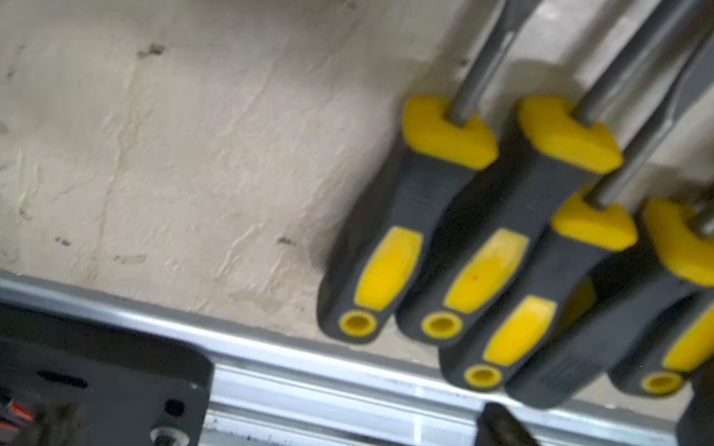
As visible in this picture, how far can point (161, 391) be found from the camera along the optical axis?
6.33 inches

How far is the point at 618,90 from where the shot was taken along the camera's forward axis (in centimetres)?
9.5

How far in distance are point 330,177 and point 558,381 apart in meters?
0.069

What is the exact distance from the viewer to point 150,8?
0.089 metres

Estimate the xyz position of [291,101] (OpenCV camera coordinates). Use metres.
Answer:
(-0.013, -0.022, 0.102)

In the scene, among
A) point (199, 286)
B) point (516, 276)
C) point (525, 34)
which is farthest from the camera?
point (199, 286)

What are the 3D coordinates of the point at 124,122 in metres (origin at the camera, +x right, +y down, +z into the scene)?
(-0.048, -0.019, 0.107)

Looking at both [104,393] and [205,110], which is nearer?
[205,110]

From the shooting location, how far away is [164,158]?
4.46 inches

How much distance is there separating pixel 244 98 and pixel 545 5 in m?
0.055

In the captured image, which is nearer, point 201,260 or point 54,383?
point 201,260

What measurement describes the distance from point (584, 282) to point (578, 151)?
41 mm

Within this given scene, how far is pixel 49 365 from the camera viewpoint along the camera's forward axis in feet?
0.508

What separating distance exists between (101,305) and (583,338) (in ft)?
0.399

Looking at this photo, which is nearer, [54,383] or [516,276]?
[516,276]

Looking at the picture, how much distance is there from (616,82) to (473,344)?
63mm

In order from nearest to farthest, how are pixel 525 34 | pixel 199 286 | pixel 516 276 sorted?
pixel 525 34 < pixel 516 276 < pixel 199 286

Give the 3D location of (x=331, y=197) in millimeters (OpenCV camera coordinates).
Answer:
(-6, -6, 121)

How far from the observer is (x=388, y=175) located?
0.351 ft

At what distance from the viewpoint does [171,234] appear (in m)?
0.131

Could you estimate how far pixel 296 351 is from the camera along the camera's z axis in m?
0.165

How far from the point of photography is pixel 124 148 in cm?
11.2

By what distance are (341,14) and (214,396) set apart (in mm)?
134
